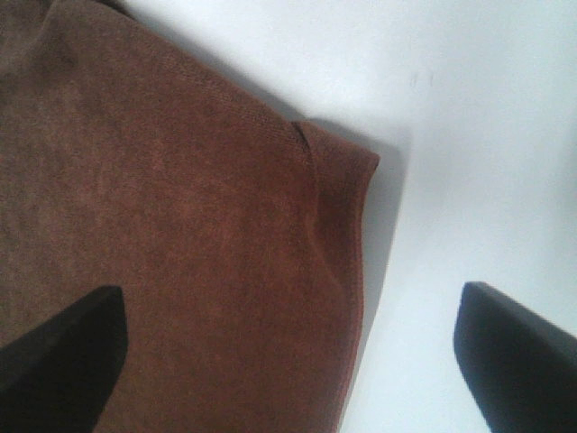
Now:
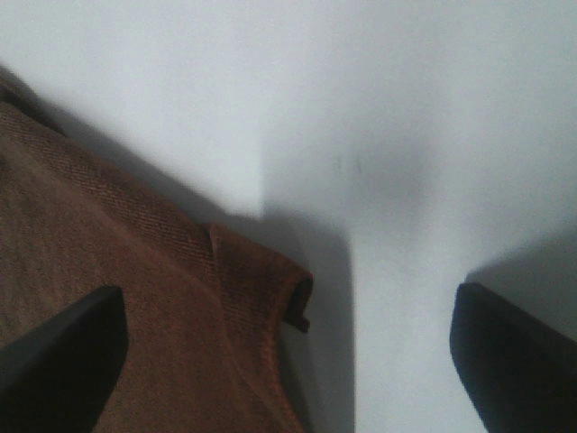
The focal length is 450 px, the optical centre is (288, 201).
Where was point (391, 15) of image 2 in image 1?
out of view
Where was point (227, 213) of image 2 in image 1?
[320, 123]
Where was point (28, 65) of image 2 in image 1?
out of view
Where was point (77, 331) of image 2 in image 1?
on the gripper
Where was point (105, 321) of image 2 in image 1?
on the gripper
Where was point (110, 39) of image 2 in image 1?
out of view
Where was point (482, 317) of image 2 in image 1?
on the gripper
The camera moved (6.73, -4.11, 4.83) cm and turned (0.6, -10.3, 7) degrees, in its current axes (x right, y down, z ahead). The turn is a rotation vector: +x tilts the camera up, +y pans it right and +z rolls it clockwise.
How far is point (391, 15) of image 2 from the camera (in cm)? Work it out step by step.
In image 1: out of view, so can't triangulate
Depth ≈ 10.9 cm
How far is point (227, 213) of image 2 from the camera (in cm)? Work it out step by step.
In image 1: (320, 123)
Lens distortion: small
With the camera's turn undone = (320, 123) rotated by (-0.6, 10.3, -7) degrees = (393, 117)
Shift in x = 393 − 227 = 166 px
Pixels from centre = 393 − 288 = 105 px
Depth = (focal length × move right − pixels from centre × move ahead) / shift = (450 × 6.73 − 105 × 4.83) / 166 = (3028.5 − 507.15) / 166 = 2521.35 / 166 = 15.2 cm
